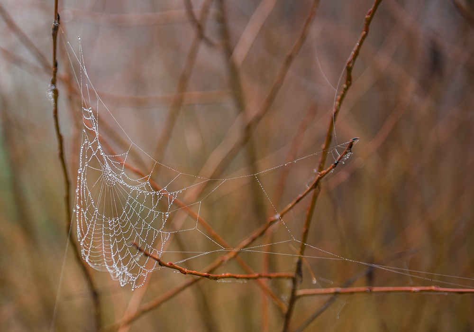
distance camera the thin twig at (210, 275)
Answer:
29.3 cm
Give an estimate of the distance between the thin twig at (210, 275) and the reddish-brown branch at (202, 223).
Answer:
9.5 cm
Tell me the distance from the viewpoint to the reddish-brown branch at (202, 223).
Answer:
38.4 cm
